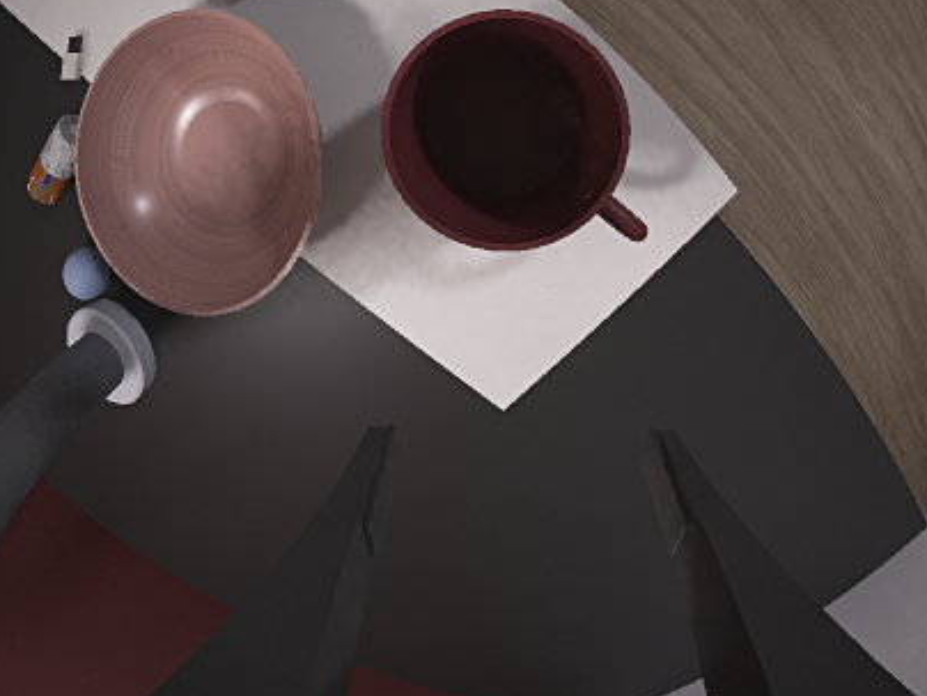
gripper translation to the ball at x=86, y=272: Left 295 mm / up 3 mm / forward 147 mm
lateral correction for the battery at x=56, y=164: Left 307 mm
fingertips → the mug at x=508, y=132: 184 mm
the bowl at x=198, y=161 sideways distance from gripper: Left 193 mm
Vertical end effector aim correction toward the bowl at x=198, y=161 (wrist cam): Up
horizontal and vertical TCP correction for the plug at x=72, y=60: Left 298 mm / up 155 mm
left/right shift for the spot at pixel x=347, y=426: Left 116 mm
Euclidean distance to the spot at pixel x=125, y=132 from fingertips: 293 mm
